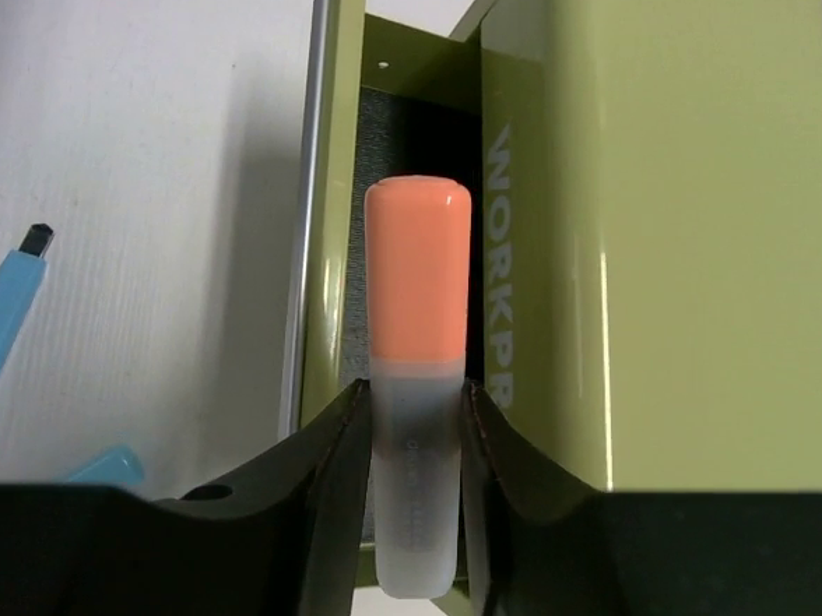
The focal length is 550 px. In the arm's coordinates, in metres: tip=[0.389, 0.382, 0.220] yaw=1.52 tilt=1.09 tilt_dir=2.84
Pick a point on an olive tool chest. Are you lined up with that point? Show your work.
Olive tool chest: at (692, 242)
Going straight down, the gripper lands at: (417, 394)
Offset right in the picture ≈ 0.101 m
Offset up in the picture ≈ 0.055 m
Picture right, in the arm's axes = (cos(yaw), sin(yaw)) = (cos(1.52), sin(1.52)) = (0.051, 0.999)
Picture up, in the arm's axes = (-sin(yaw), cos(yaw)) = (-0.999, 0.051)
Move = offset right * picture right + offset up * picture up = 0.101 * (0.051, 0.999) + 0.055 * (-0.999, 0.051) = (-0.050, 0.104) m
Goal = tip + move = (0.389, 0.382) + (-0.050, 0.104) = (0.339, 0.486) m
Length of the move = sqrt((-0.050)^2 + 0.104^2) = 0.115 m
Lined up (within 0.02 m)? 0.115 >= 0.02, so no
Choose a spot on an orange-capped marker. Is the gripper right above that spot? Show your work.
Orange-capped marker: at (417, 270)
Going straight down, the gripper lands at: (417, 394)
Offset right in the picture ≈ -0.012 m
Offset up in the picture ≈ 0.026 m
Picture right, in the arm's axes = (cos(yaw), sin(yaw)) = (cos(1.52), sin(1.52)) = (0.051, 0.999)
Picture up, in the arm's axes = (-sin(yaw), cos(yaw)) = (-0.999, 0.051)
Move = offset right * picture right + offset up * picture up = -0.012 * (0.051, 0.999) + 0.026 * (-0.999, 0.051) = (-0.027, -0.011) m
Goal = tip + move = (0.389, 0.382) + (-0.027, -0.011) = (0.362, 0.371) m
Length of the move = sqrt((-0.027)^2 + (-0.011)^2) = 0.029 m
Lined up (within 0.02 m)? 0.029 >= 0.02, so no
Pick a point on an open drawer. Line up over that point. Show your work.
Open drawer: at (336, 200)
Going straight down, the gripper lands at: (417, 394)
Offset right in the picture ≈ -0.011 m
Offset up in the picture ≈ 0.074 m
Picture right, in the arm's axes = (cos(yaw), sin(yaw)) = (cos(1.52), sin(1.52)) = (0.051, 0.999)
Picture up, in the arm's axes = (-sin(yaw), cos(yaw)) = (-0.999, 0.051)
Move = offset right * picture right + offset up * picture up = -0.011 * (0.051, 0.999) + 0.074 * (-0.999, 0.051) = (-0.074, -0.007) m
Goal = tip + move = (0.389, 0.382) + (-0.074, -0.007) = (0.315, 0.375) m
Length of the move = sqrt((-0.074)^2 + (-0.007)^2) = 0.074 m
Already lined up (within 0.02 m)? 0.074 >= 0.02, so no
